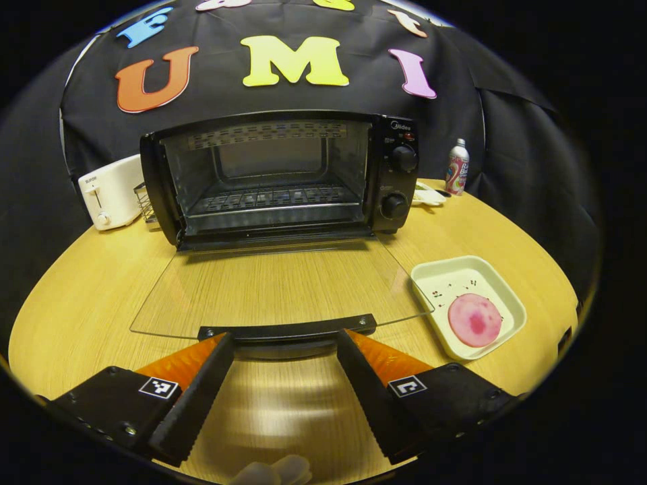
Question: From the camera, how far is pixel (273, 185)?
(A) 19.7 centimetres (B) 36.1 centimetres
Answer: (B) 36.1 centimetres

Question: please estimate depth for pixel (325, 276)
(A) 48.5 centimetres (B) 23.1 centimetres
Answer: (B) 23.1 centimetres

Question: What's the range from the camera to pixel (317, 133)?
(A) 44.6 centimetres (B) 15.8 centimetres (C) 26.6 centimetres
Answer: (C) 26.6 centimetres

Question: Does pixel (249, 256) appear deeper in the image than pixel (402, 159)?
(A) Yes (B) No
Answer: (A) Yes

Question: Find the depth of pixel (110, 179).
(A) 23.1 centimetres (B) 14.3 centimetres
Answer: (A) 23.1 centimetres

